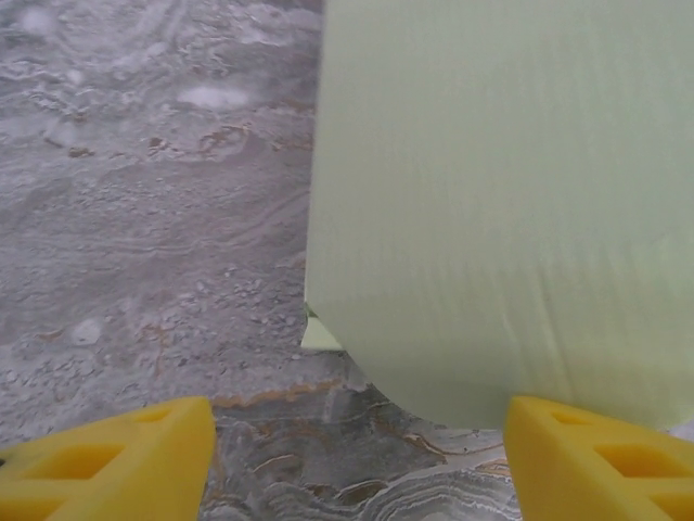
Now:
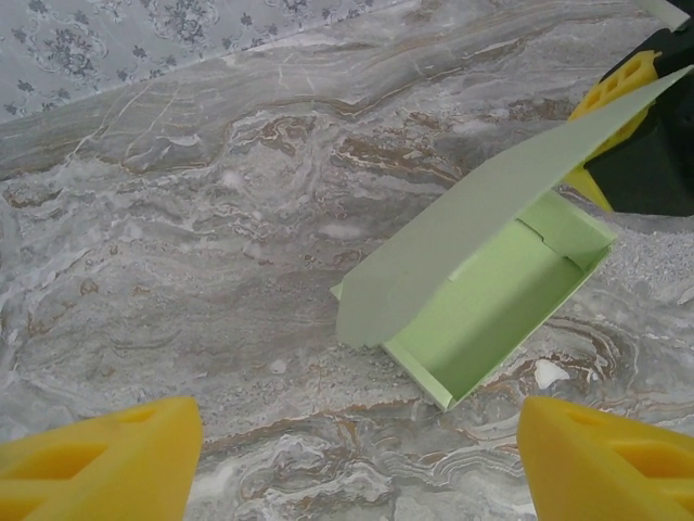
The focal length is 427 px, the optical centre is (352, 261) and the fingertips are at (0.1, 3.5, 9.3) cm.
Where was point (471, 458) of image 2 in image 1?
[431, 490]
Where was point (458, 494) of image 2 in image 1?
out of view
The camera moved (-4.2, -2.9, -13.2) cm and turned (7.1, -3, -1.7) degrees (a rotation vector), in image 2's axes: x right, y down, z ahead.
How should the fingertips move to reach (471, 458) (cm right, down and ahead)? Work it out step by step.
Match in image 1: (431, 490)
Lens distortion: small
Corrected for the turn = (431, 490) rotated by (-7.1, 3, 1.7) degrees = (453, 569)
Shift in y = 569 - 458 = 111 px
Pixels from centre = 569 - 261 = 308 px
Depth = (focal length * move down - pixels from centre * move ahead) / shift = (427 * (-2.9) - 308 * (-13.2)) / 111 = (-1238.3 - (-4065.6)) / 111 = 2827.3 / 111 = 25.5 cm
Right of the camera ~ 7.2 cm
Down from the camera ~ 11.9 cm
From the fingertips = (right, down, depth) - fingertips = (7.2, 11.9, 25.5) - (0.1, 3.5, 9.3) = (7.1, 8.4, 16.2) cm
Between the fingers? no
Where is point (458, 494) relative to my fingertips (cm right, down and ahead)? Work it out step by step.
Match in image 1: out of view, so can't triangulate
Depth by eye ~ 24.9 cm
Right of the camera = (x - centre x) * depth / focal length = (458 - 352) * 24.9 / 427 = 6.2 cm
Down from the camera = (y - centre y) * depth / focal length = (494 - 261) * 24.9 / 427 = 13.6 cm
From the fingertips = (right, down, depth) - fingertips = (6.2, 13.6, 24.9) - (0.1, 3.5, 9.3) = (6.1, 10.1, 15.6) cm
Between the fingers? no
